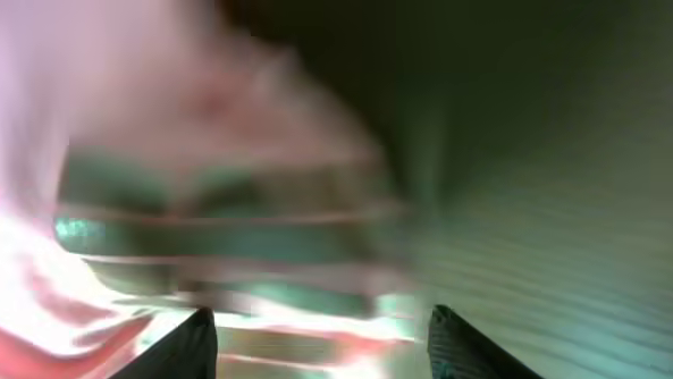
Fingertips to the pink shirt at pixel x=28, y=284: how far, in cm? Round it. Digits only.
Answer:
11
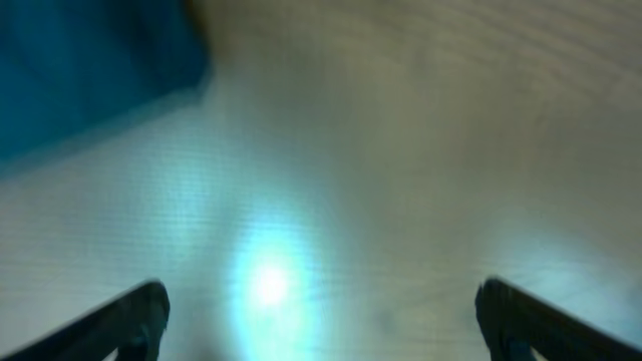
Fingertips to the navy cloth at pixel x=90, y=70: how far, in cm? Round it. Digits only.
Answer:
18
